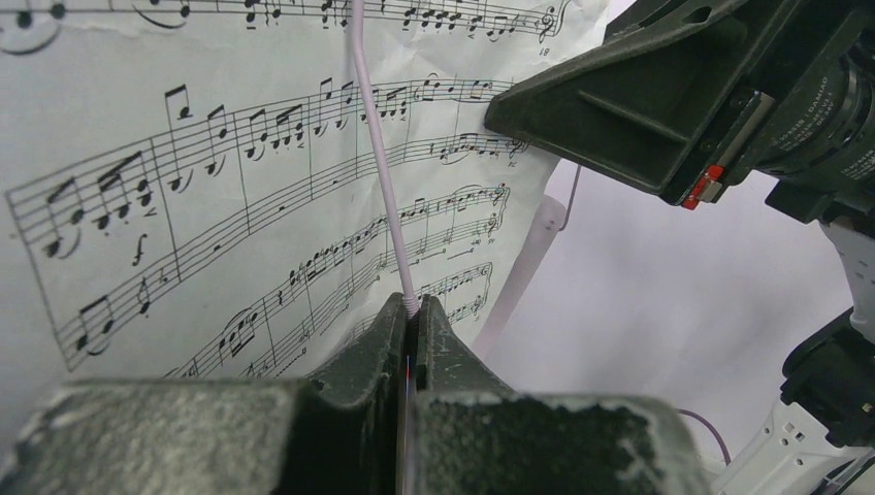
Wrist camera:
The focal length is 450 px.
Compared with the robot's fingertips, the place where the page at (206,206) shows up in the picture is higher.
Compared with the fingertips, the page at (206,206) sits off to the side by 4.9 centimetres left.
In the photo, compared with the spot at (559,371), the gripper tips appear higher.
